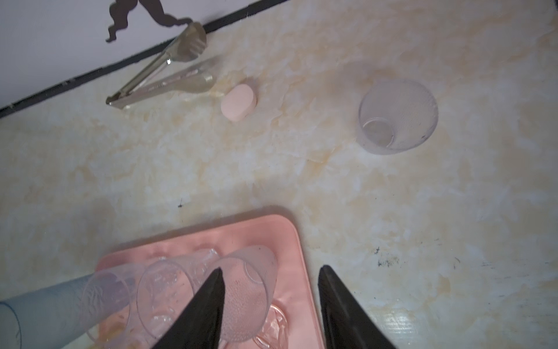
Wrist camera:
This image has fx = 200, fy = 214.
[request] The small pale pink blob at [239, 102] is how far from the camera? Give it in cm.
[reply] Around 30.9cm.
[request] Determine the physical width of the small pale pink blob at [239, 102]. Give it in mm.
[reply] Looks like 59mm.
